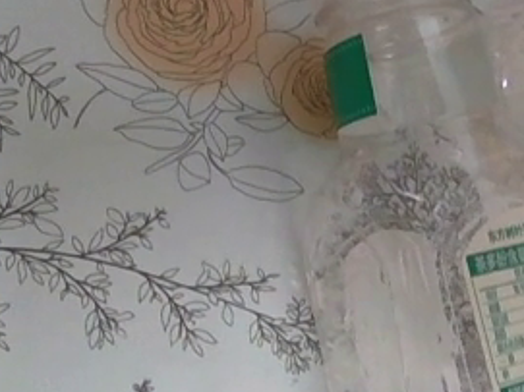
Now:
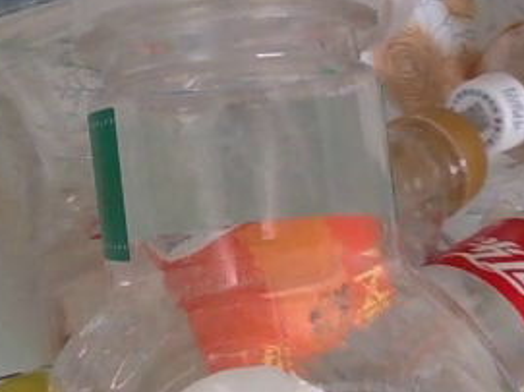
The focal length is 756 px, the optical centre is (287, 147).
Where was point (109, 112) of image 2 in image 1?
moved
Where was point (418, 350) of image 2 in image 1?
moved
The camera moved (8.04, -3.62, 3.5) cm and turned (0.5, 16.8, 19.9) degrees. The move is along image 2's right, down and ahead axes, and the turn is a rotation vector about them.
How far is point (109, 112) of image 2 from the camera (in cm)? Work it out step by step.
Same point in image 1: it moved, so can't triangulate
Estimated depth ≈ 8.6 cm
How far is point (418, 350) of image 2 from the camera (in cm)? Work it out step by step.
Same point in image 1: it moved, so can't triangulate
Estimated depth ≈ 8.5 cm
